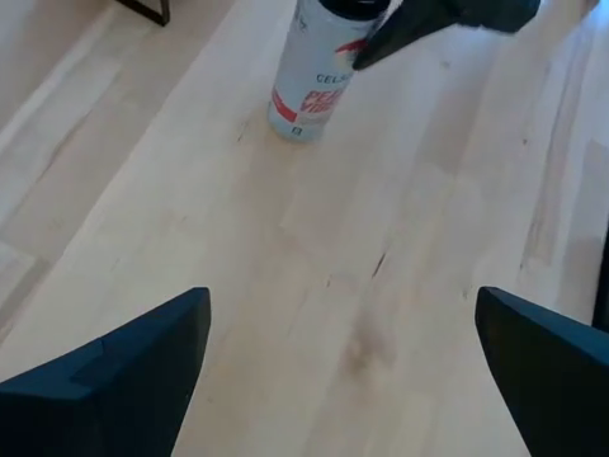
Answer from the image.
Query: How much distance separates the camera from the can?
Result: 305 mm
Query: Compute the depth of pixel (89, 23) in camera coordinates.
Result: 371 mm
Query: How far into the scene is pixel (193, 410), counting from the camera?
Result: 307 mm
